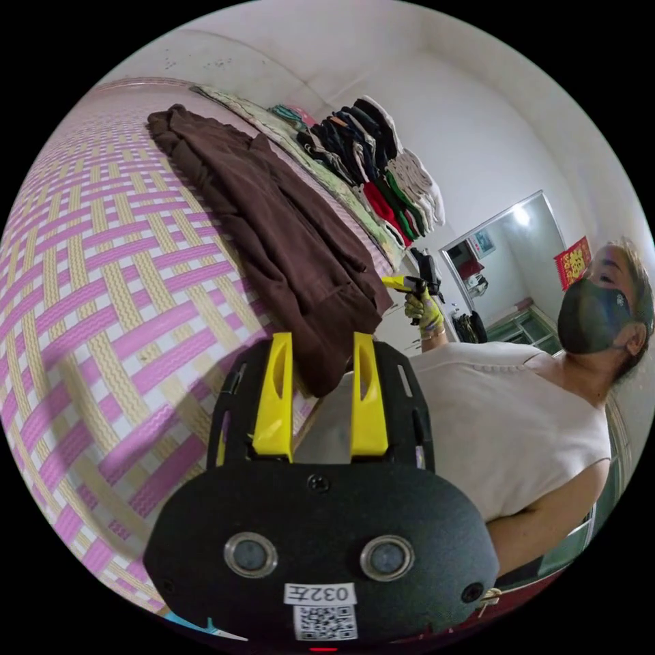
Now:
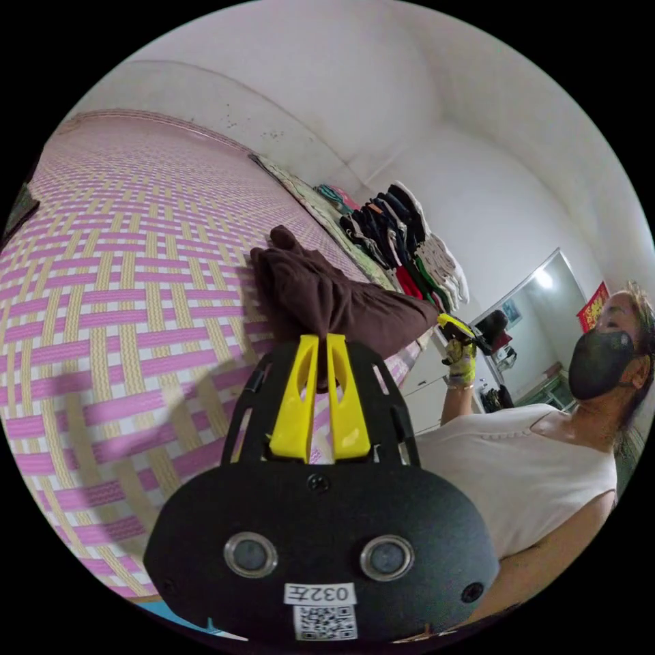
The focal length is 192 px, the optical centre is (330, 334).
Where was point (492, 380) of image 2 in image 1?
[464, 305]
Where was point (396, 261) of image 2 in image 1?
[363, 177]
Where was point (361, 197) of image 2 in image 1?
[322, 114]
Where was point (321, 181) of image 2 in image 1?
[276, 102]
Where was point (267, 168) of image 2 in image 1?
[211, 95]
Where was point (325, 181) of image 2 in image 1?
[281, 102]
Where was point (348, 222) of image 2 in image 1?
[306, 137]
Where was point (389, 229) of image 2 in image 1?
[355, 143]
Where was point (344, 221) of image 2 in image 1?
[301, 136]
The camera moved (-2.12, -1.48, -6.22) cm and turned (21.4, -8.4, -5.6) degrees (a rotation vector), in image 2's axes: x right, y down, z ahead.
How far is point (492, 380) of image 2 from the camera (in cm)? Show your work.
Match in image 1: (464, 305)
Lens distortion: too large to triangulate
Depth by eye ≈ 179.9 cm
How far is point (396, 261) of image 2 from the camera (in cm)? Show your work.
Match in image 1: (363, 177)
Lens distortion: too large to triangulate
Depth by eye ≈ 121.0 cm
